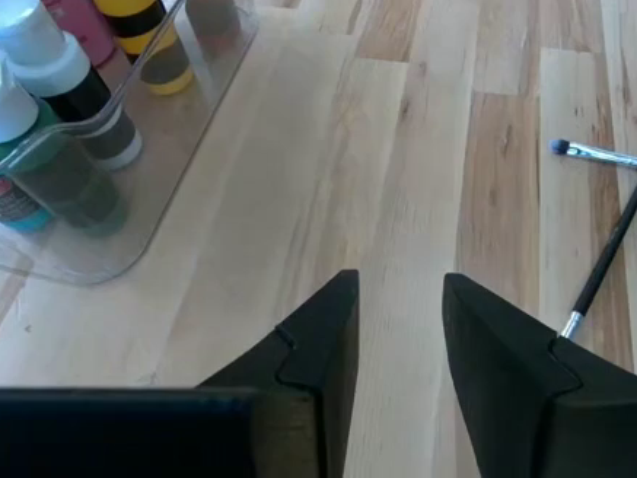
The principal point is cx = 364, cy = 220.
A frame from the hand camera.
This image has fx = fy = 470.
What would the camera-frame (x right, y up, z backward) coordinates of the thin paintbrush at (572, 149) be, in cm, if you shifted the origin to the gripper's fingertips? (11.3, 6.1, -16.8)
